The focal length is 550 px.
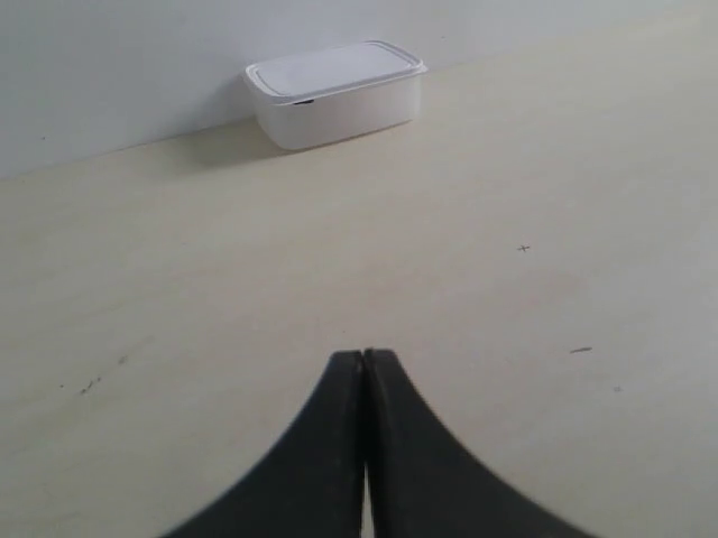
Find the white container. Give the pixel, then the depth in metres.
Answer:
[336, 94], 0.560 metres

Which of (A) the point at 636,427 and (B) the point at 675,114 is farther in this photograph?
(B) the point at 675,114

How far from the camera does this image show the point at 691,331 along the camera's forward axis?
0.349m

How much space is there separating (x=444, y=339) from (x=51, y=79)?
468 mm

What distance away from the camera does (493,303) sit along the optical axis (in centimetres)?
38.2

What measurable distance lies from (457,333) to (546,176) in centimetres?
22.2

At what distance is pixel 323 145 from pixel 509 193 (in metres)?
0.211

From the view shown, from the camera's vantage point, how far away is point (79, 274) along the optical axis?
44.4 centimetres

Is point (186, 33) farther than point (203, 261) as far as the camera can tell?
Yes

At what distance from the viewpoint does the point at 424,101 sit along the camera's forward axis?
680 millimetres

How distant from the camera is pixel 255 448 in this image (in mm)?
304

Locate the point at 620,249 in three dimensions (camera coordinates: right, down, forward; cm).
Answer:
(19.8, 0.4, 41.8)

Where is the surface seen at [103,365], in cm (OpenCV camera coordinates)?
(-16.4, 7.9, 36.2)

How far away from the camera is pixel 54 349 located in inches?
14.86

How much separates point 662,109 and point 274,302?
1.584ft

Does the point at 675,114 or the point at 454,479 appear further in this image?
the point at 675,114

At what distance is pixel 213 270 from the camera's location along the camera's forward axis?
43.5 cm

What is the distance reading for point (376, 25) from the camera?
2.227 ft
